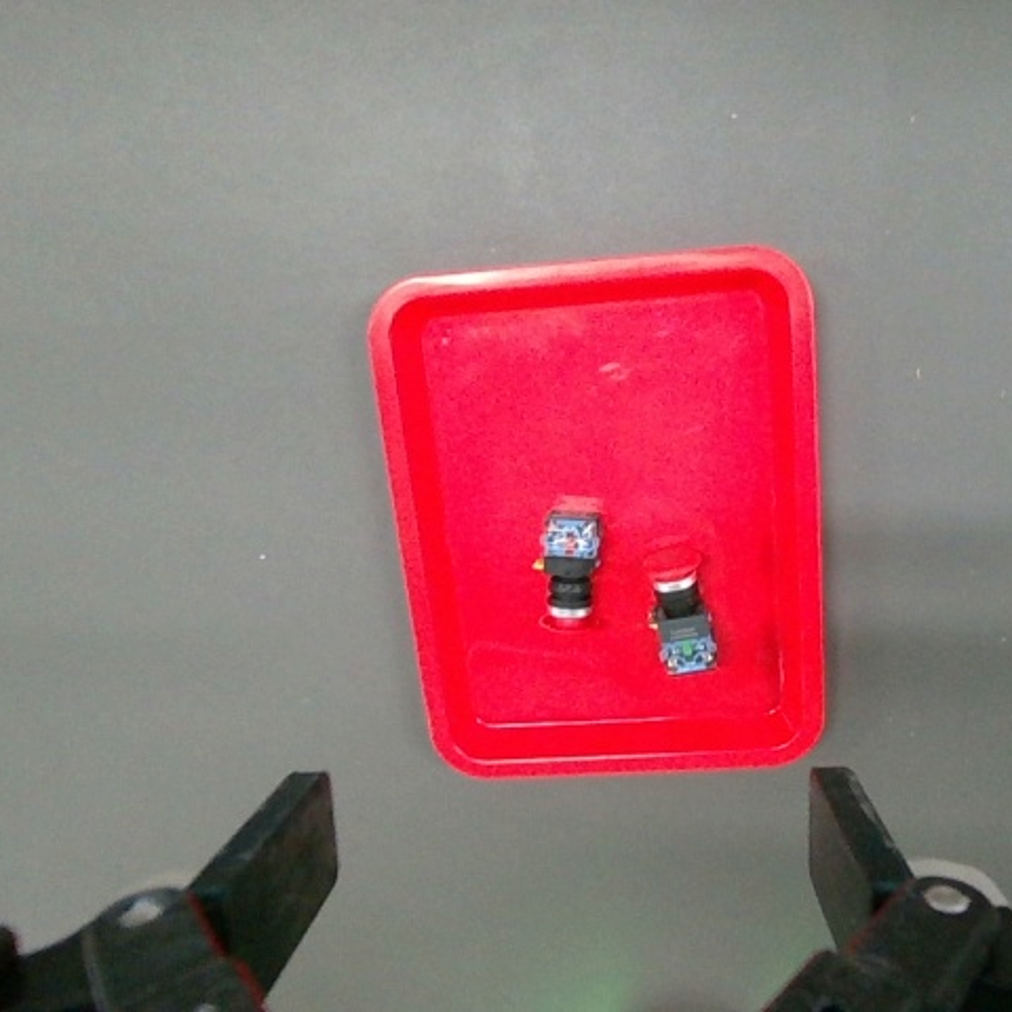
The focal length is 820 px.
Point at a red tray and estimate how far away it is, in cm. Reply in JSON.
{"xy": [475, 422], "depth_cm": 52.7}
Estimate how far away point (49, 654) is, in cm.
58.8
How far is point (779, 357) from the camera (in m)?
0.50
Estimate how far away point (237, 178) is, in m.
0.50
